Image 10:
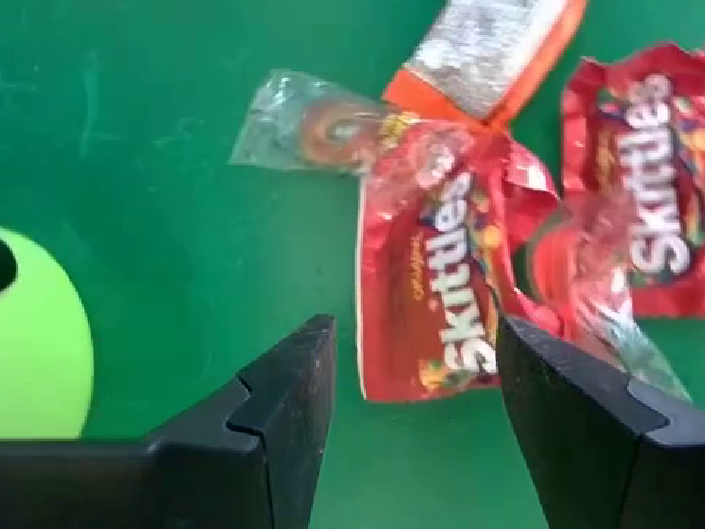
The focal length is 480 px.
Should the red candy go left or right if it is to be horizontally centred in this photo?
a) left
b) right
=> a
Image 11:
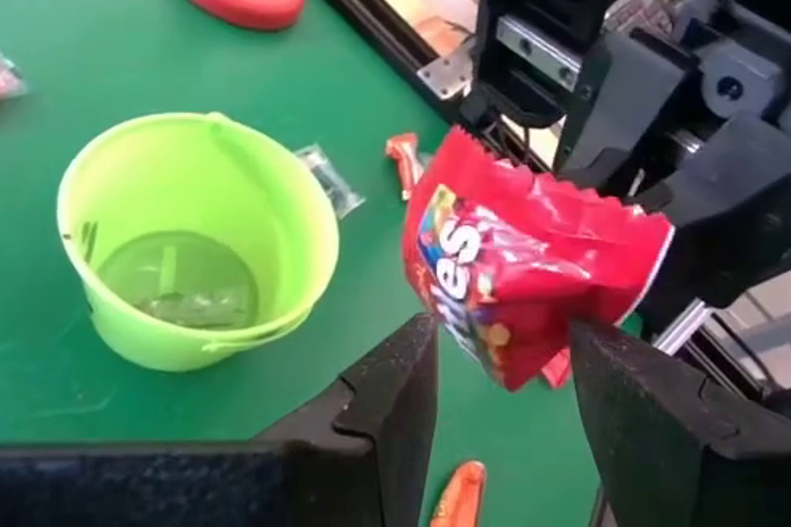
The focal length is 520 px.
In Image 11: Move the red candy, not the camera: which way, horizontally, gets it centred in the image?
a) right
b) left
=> b
